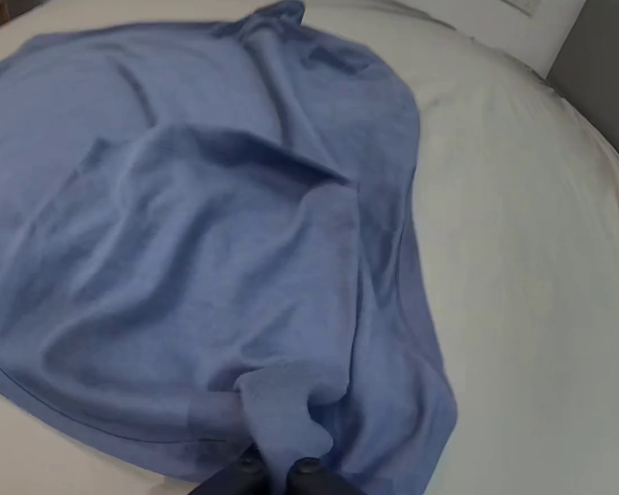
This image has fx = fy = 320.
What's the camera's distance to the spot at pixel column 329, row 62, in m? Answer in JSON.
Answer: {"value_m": 0.329}
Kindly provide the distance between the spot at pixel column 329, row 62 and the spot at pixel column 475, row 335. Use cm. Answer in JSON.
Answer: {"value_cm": 31.1}
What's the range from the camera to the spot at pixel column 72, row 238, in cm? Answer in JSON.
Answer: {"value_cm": 13.9}
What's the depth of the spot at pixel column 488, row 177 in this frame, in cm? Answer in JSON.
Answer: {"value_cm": 27.9}
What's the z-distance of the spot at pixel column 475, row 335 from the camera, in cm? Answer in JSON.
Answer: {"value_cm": 17.3}
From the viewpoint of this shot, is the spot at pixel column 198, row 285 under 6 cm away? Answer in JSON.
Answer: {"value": false}
